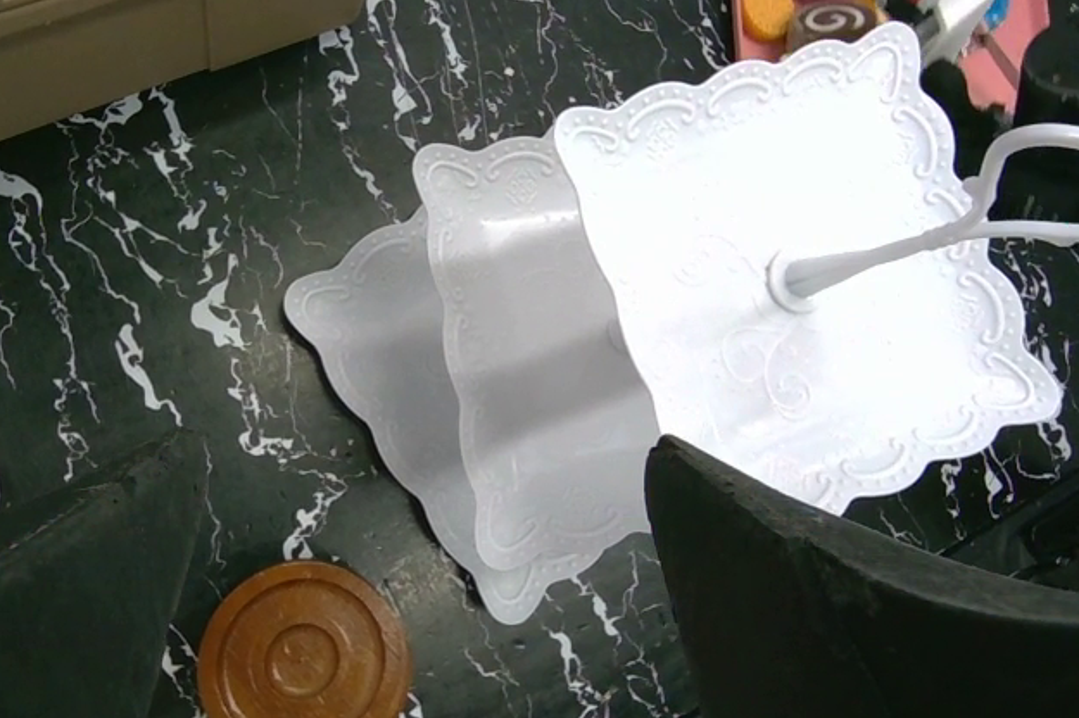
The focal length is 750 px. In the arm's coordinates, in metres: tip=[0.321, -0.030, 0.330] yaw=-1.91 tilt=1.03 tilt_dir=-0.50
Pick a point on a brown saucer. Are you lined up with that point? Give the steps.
Brown saucer: pixel (302, 655)
Going straight down, the gripper lands at: (291, 447)
Gap right in the image ≈ 0.005 m
Gap up in the image ≈ -0.114 m
Image right, in the arm's axes = (cos(yaw), sin(yaw)) = (cos(-1.91), sin(-1.91)) = (-0.333, -0.943)
Image up, in the arm's axes = (-sin(yaw), cos(yaw)) = (0.943, -0.333)
Move = gap right × image right + gap up × image up = 0.005 × (-0.333, -0.943) + (-0.114) × (0.943, -0.333) = (-0.109, 0.033) m
New position = tip + move = (0.321, -0.030) + (-0.109, 0.033) = (0.212, 0.003) m
Distance to move = √((-0.109)² + 0.033²) = 0.114 m
Lined up (within 0.02 m)? 0.114 ≥ 0.02, so no
